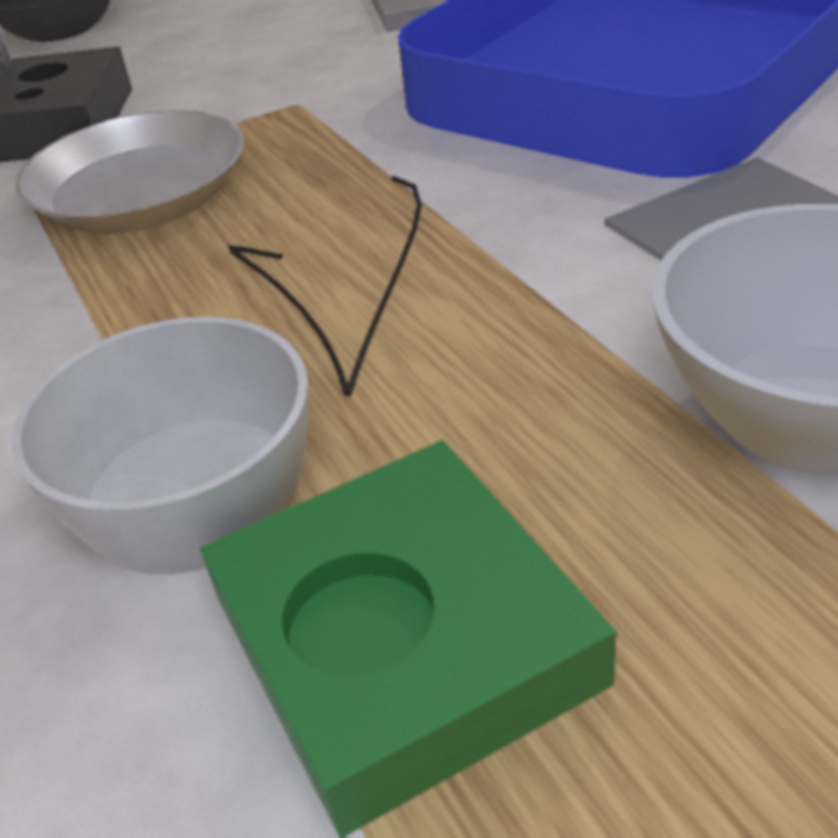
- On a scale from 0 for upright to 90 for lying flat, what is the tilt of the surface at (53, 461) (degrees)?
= 14
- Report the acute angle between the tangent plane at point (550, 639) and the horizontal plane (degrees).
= 0
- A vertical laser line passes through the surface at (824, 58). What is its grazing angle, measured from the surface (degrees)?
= 0
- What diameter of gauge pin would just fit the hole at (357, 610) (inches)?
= 2.0
